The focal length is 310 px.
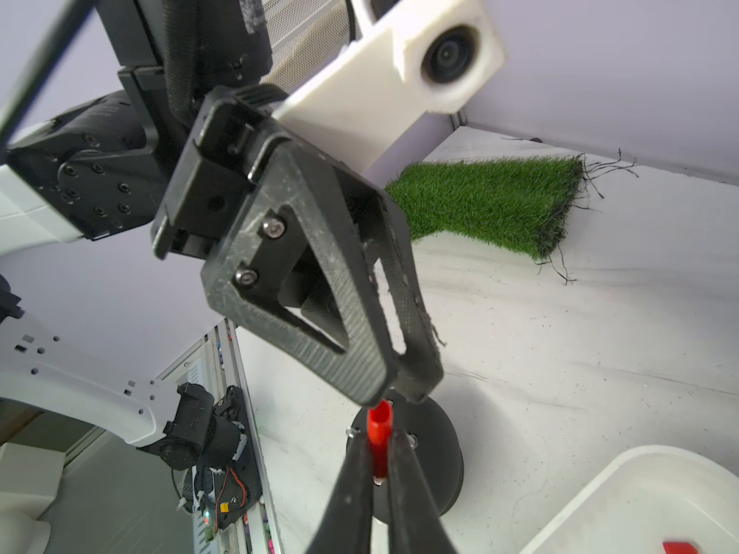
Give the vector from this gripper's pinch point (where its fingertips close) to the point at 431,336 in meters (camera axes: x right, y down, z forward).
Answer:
(0.019, -0.030, 0.012)

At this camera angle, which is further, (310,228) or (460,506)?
(460,506)

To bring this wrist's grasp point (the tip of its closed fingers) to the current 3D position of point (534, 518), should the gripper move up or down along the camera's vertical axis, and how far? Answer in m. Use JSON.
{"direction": "down", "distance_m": 0.168}

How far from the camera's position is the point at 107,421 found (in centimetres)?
36.8

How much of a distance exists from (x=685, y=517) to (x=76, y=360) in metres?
0.589

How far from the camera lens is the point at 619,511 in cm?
27.4

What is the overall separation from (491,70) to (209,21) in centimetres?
12.6

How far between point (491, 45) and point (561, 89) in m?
0.556

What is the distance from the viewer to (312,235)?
97 mm

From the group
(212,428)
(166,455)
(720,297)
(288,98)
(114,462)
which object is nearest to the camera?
(288,98)

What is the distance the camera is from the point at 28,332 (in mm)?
314

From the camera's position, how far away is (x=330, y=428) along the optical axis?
459mm

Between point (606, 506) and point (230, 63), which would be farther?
point (606, 506)

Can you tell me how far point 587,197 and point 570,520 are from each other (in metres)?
0.408

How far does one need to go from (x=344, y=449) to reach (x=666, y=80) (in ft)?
2.057

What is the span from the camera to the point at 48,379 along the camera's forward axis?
1.041 feet

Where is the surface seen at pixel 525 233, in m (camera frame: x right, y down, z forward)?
(0.221, -0.058, 0.434)

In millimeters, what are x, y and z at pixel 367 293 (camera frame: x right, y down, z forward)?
(0, 4, 93)

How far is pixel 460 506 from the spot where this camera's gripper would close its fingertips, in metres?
0.312

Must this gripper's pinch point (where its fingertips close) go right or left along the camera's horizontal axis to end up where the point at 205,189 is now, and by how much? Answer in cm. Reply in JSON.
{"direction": "left", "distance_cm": 6.0}

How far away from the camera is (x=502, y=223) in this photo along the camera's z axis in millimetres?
455

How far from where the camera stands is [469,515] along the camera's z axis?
32.6cm

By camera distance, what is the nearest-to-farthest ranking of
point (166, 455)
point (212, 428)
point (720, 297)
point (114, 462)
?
1. point (720, 297)
2. point (166, 455)
3. point (212, 428)
4. point (114, 462)

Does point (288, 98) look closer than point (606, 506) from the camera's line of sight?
Yes

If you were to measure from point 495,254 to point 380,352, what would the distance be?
0.457m

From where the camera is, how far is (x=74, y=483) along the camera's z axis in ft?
2.190

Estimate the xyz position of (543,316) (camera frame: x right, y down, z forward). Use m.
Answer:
(0.229, 0.048, 0.403)
